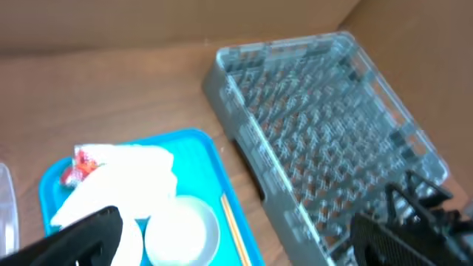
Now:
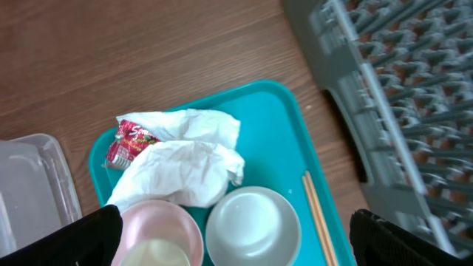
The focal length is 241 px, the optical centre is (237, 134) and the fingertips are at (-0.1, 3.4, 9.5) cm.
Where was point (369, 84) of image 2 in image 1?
[256, 128]
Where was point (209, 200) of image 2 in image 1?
[148, 212]
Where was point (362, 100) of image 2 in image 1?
[253, 139]
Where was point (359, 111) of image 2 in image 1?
[253, 147]
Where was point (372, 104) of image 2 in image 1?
[258, 140]
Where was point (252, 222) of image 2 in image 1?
[184, 233]
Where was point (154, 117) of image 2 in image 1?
[106, 148]
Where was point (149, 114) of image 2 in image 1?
[102, 145]
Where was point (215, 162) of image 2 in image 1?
[154, 180]
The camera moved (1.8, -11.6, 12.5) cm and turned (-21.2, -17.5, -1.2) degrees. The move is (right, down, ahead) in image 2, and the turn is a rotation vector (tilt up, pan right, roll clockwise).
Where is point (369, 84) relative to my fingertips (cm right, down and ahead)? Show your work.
In image 1: (256, 128)
Lens distortion: small
Without the rotation = (256, 128) rotated by (21.2, 17.5, 1.2) degrees = (342, 30)
Shift in y = 30 − 84 = -54 px
Pixels from centre = 30 − 134 = -104 px
Depth = (focal length × move down − pixels from centre × move ahead) ÷ shift = (241 × (-11.6) − (-104) × 12.5) ÷ (-54) = (-2795.6 − (-1300)) ÷ (-54) = -1495.6 ÷ (-54) = 27.7 cm
Right of the camera ≈ 15.3 cm
Down from the camera ≈ -5.8 cm
Offset = (right, down, depth) − fingertips = (15.3, -5.8, 27.7) − (-0.1, 3.4, 9.5) = (15.4, -9.2, 18.2) cm
Would the fingertips close on that exact spot? no
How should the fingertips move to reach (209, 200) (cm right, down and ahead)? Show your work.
In image 1: (148, 212)
Lens distortion: small
Without the rotation = (148, 212) rotated by (21.2, 17.5, 1.2) degrees = (228, 117)
Shift in y = 117 − 200 = -83 px
Pixels from centre = 117 − 134 = -17 px
Depth = (focal length × move down − pixels from centre × move ahead) ÷ shift = (241 × (-11.6) − (-17) × 12.5) ÷ (-83) = (-2795.6 − (-212.5)) ÷ (-83) = -2583.1 ÷ (-83) = 31.1 cm
Right of the camera ≈ -3.6 cm
Down from the camera ≈ 8.7 cm
Offset = (right, down, depth) − fingertips = (-3.6, 8.7, 31.1) − (-0.1, 3.4, 9.5) = (-3.5, 5.3, 21.6) cm
Would the fingertips close on that exact spot? no
